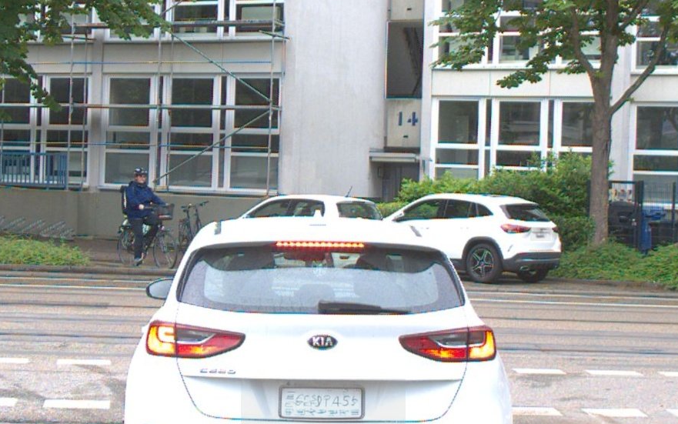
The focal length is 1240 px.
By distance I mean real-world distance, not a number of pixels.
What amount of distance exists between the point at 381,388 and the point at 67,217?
27.0 meters

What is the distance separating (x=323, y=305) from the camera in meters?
5.29

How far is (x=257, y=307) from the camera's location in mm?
5384

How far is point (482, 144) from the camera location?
3677 centimetres

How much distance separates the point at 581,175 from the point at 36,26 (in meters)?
13.6

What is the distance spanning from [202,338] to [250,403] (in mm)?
347

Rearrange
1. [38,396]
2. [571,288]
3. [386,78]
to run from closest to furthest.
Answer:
[38,396], [571,288], [386,78]

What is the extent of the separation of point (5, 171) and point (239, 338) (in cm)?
2785

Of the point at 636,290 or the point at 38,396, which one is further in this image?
the point at 636,290

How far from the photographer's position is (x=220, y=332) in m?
5.28

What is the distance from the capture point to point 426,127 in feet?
122

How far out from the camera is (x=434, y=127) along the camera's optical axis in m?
37.2

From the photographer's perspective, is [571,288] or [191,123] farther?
[191,123]

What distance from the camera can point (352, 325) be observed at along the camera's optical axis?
5278 mm

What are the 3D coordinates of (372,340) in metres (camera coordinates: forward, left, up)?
(5.31, -0.14, -0.52)

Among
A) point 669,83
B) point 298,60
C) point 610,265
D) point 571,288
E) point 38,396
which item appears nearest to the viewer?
point 38,396

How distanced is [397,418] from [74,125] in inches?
1140

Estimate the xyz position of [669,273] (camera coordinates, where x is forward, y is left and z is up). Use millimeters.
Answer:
(23790, -6159, -1090)

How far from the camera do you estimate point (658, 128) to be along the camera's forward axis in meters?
41.7

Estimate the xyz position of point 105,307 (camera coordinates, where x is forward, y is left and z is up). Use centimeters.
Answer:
(1525, 289, -113)

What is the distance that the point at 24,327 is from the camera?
13.0m

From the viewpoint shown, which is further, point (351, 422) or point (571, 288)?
point (571, 288)

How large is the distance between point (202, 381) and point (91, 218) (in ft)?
88.5
